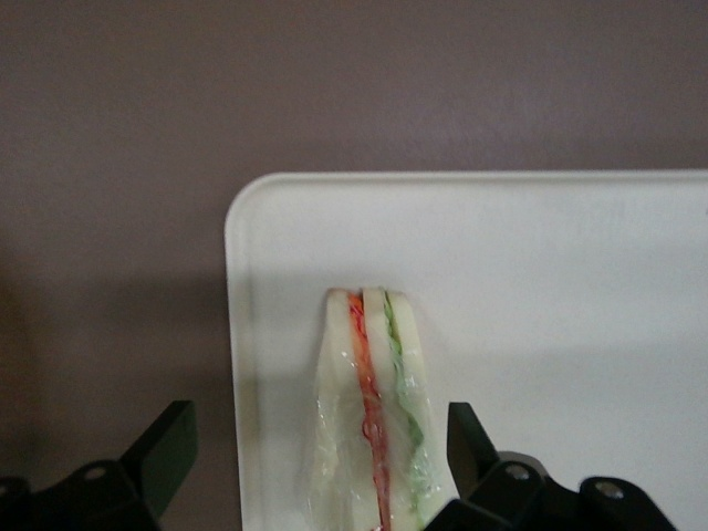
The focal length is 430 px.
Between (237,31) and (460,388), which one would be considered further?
(460,388)

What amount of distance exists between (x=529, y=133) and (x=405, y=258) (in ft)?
0.333

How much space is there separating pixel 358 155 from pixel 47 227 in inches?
7.44

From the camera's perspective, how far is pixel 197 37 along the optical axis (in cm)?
23.8

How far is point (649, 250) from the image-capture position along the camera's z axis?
258 millimetres

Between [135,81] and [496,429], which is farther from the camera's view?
[496,429]

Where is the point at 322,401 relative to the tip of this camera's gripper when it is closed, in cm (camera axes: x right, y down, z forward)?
(-0.7, 1.8, 6.9)

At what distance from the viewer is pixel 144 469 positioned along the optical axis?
0.113 meters

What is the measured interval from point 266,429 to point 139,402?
0.081 metres

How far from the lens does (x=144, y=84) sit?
24.1 centimetres

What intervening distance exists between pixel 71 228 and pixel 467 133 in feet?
0.784

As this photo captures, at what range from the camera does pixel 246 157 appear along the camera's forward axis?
24.7cm

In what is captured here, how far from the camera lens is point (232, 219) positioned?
24.7cm

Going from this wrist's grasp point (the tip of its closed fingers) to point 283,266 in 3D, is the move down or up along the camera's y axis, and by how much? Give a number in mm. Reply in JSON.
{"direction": "up", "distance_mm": 56}

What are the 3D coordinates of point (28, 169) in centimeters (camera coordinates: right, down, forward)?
(-19.0, -5.9, 24.7)

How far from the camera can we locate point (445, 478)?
27.8cm

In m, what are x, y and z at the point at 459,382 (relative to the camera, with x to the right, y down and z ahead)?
(0.064, 0.069, 0.268)

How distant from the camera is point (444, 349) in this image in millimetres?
264

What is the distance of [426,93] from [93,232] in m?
0.211

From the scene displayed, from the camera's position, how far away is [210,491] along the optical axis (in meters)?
0.278

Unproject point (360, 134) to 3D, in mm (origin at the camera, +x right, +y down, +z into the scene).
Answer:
(2, -79, 246)

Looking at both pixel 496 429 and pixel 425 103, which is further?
pixel 496 429

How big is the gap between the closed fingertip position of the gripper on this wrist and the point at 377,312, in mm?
90

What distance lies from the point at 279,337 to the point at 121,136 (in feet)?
0.486

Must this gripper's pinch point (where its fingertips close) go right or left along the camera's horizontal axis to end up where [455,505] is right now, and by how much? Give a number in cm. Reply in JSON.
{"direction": "right", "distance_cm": 3.2}
